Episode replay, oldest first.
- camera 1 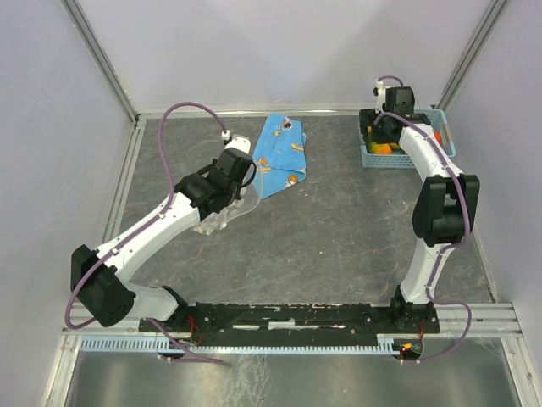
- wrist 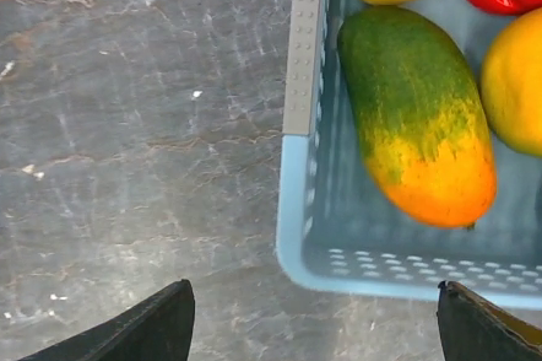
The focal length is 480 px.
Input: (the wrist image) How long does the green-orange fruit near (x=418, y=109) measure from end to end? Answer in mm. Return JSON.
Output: {"value_mm": 113}
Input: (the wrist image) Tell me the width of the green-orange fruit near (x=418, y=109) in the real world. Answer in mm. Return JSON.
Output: {"value_mm": 62}
